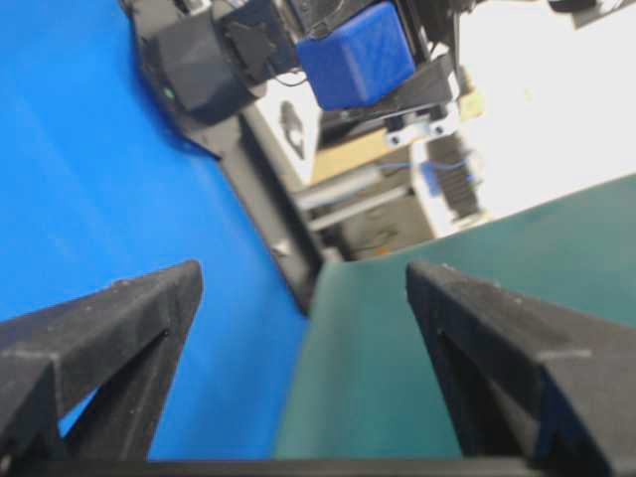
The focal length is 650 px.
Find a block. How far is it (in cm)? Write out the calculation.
Location: (355, 54)
Edge pixels: (310, 82), (406, 40)
Span in pixels = √((406 - 310)² + (82 - 40)²) = 105 px
Actual span ≈ 5.4 cm
Distance = focal length × actual span / span in pixels = 650 × 5.4 / 105 = 33.4 cm
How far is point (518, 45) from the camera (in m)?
2.544
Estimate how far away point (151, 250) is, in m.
0.610
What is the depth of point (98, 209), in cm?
55.8
